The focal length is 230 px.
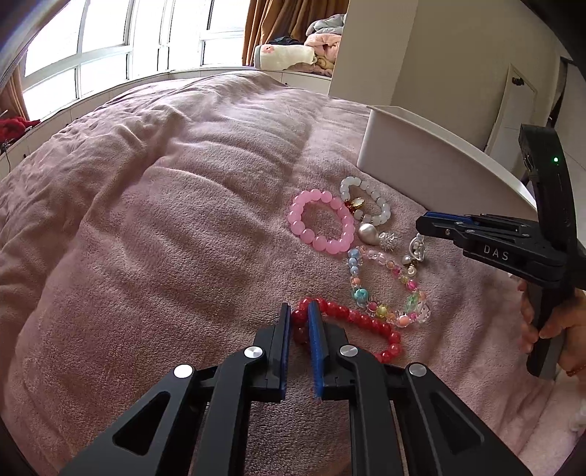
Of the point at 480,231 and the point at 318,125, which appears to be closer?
the point at 480,231

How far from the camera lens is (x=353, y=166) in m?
0.290

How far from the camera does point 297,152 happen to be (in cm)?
28.4

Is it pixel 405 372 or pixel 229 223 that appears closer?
pixel 405 372

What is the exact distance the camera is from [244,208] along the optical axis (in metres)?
0.185

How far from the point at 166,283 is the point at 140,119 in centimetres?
32.3

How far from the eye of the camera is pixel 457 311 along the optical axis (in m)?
0.174

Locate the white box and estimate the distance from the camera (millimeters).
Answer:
(432,172), 232 millimeters

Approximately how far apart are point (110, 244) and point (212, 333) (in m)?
0.109

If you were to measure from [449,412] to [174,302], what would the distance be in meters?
0.143

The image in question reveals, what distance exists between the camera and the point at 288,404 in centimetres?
10.1

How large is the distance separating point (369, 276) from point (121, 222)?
0.709 ft

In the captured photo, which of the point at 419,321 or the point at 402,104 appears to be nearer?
the point at 419,321

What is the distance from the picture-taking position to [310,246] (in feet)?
0.599

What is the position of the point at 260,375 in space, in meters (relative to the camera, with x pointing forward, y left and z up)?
(0.072, 0.012, -0.044)

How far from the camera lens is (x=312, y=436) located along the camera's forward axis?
0.092m

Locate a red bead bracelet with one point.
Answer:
[361, 322]

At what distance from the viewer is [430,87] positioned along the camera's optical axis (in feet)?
3.045

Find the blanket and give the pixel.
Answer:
(165,220)

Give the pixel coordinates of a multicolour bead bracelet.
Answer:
[388,282]

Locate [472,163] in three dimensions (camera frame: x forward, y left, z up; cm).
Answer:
(18.7, -20.6, 10.4)
